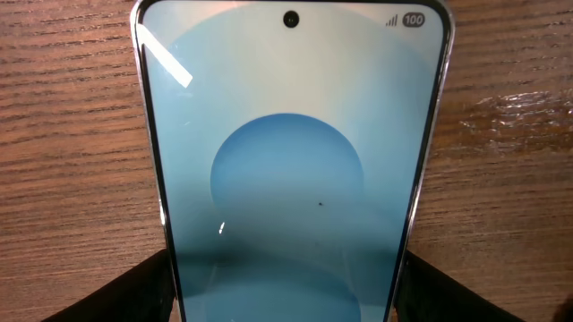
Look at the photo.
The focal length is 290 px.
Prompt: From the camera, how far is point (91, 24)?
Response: Roughly 7.1 cm from the viewpoint.

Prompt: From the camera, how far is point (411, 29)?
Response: Roughly 6.5 cm from the viewpoint.

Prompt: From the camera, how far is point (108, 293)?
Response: Roughly 6.3 cm from the viewpoint.

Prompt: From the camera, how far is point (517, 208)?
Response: Roughly 8.9 cm from the viewpoint.

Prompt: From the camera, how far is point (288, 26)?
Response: Roughly 6.5 cm from the viewpoint.

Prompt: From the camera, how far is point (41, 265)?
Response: Roughly 9.9 cm from the viewpoint.

